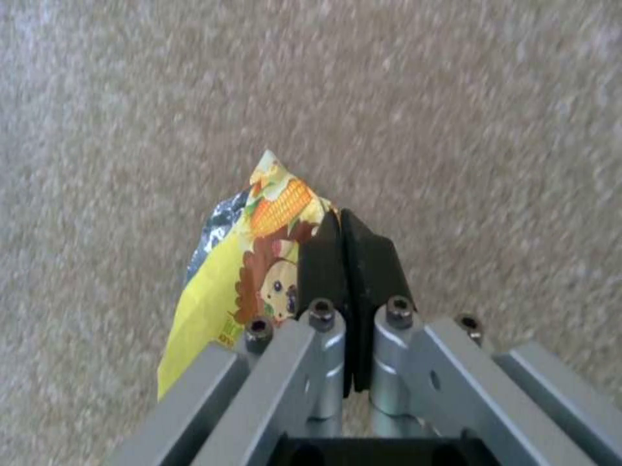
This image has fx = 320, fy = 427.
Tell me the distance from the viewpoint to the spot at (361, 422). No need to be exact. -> 0.15 m.
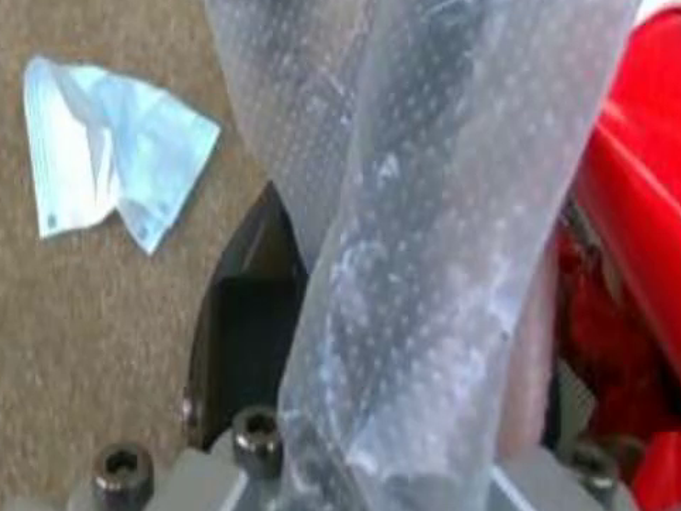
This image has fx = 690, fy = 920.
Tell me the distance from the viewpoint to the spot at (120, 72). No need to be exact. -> 0.47 m.
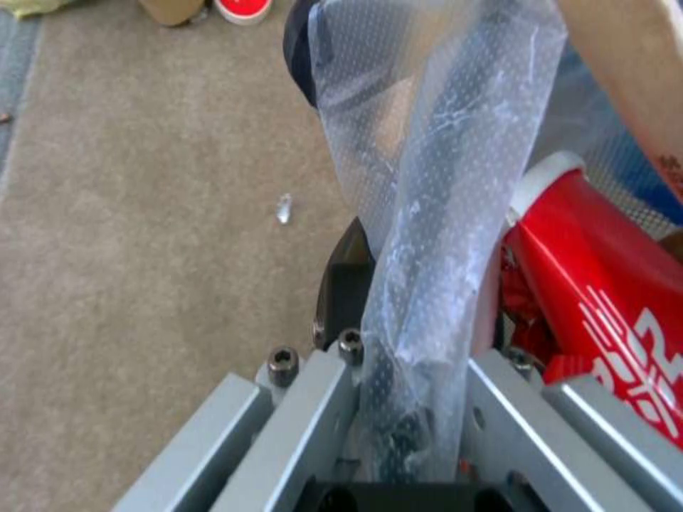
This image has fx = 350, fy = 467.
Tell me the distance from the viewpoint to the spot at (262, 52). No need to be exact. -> 0.63 m.
